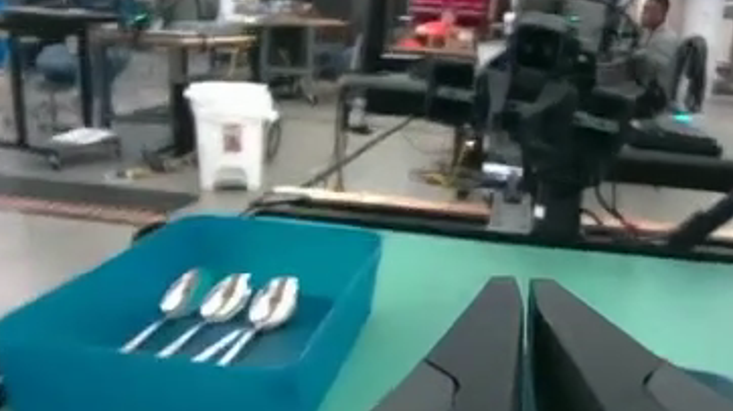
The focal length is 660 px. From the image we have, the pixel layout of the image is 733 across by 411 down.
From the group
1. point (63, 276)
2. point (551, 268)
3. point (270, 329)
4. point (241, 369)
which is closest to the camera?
point (241, 369)

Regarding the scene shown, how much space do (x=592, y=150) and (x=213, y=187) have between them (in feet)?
11.884

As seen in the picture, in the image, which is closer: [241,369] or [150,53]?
[241,369]

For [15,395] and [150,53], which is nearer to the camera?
[15,395]

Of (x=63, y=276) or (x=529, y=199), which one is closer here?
(x=529, y=199)

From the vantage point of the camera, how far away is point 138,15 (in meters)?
4.796

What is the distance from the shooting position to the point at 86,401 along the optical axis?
0.396 metres

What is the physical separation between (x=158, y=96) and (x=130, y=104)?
0.713 feet

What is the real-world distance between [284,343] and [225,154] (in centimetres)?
357.2

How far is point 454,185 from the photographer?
3.946 m

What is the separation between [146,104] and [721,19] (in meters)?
4.411

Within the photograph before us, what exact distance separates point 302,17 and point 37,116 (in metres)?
2.067

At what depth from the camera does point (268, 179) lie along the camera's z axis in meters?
4.144

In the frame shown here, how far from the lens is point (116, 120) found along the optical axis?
4.943 m

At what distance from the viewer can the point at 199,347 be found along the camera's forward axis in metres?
0.520

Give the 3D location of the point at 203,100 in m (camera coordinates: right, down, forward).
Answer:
(-0.906, -0.602, 3.891)

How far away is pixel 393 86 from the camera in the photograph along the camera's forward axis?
3.806 ft

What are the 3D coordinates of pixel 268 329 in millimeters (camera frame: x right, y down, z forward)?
(-76, 99, 545)

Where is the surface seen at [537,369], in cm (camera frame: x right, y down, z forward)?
(2.4, 2.3, 8.9)

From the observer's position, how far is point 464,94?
2.013 ft

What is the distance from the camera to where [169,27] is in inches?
200.29

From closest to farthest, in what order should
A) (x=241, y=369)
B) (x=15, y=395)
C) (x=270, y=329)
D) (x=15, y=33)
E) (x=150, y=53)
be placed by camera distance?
(x=241, y=369), (x=15, y=395), (x=270, y=329), (x=15, y=33), (x=150, y=53)

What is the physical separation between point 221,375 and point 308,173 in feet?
12.978
